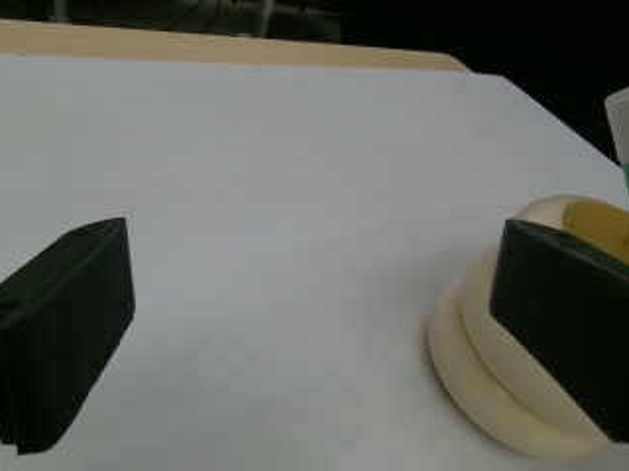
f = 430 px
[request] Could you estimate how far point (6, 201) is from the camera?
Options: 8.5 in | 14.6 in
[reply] 8.5 in
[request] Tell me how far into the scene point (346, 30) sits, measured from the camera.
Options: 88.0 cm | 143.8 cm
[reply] 143.8 cm
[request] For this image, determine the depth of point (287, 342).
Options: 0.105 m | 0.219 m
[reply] 0.219 m
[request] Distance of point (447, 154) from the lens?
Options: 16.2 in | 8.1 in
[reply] 16.2 in
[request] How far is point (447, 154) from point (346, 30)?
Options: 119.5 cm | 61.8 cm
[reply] 119.5 cm
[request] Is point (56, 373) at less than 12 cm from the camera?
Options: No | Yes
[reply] Yes
